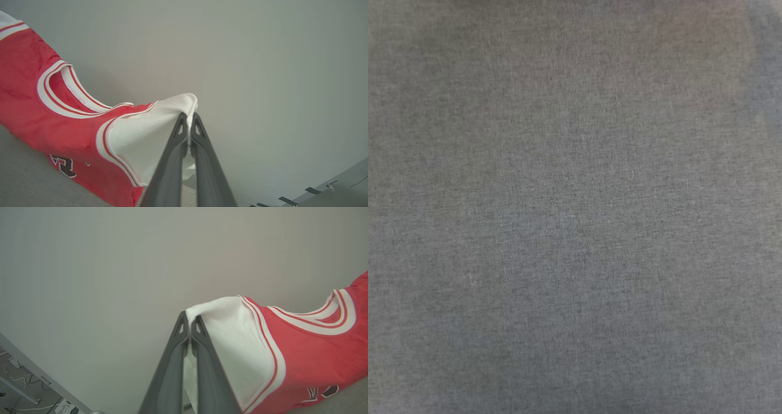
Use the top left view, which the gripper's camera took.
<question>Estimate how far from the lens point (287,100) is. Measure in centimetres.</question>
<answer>30.0 cm or so.</answer>
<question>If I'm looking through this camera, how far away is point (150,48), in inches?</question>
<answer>Approximately 12.9 in.</answer>
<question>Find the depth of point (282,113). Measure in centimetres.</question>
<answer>Depth: 31.8 cm.</answer>
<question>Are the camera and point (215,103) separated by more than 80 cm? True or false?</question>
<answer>False</answer>
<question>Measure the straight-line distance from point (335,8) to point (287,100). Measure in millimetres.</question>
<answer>About 174 mm, straight-line.</answer>
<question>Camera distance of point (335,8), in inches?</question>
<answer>I'd say 8.2 in.</answer>
